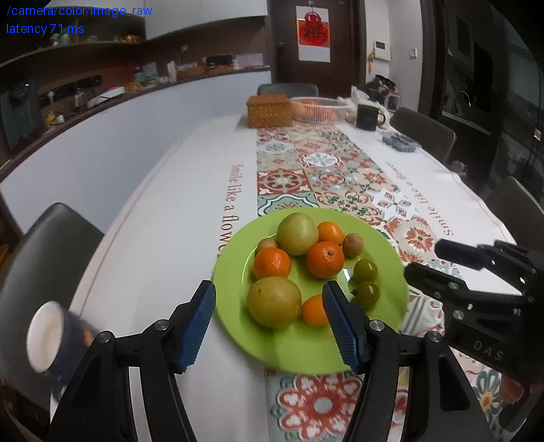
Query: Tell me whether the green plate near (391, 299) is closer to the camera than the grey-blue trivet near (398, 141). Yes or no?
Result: Yes.
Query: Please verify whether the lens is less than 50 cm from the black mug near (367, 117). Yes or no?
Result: No.
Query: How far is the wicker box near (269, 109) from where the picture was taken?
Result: ~67.2 cm.
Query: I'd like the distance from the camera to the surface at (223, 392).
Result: ~14.2 cm.
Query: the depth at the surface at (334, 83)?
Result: ~185.5 cm.
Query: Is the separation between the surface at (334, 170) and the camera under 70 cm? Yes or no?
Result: Yes.
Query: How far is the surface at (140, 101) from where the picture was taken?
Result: ~104.9 cm.
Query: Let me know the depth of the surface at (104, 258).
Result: ~27.1 cm.
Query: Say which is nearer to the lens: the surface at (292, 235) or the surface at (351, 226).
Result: The surface at (292, 235).
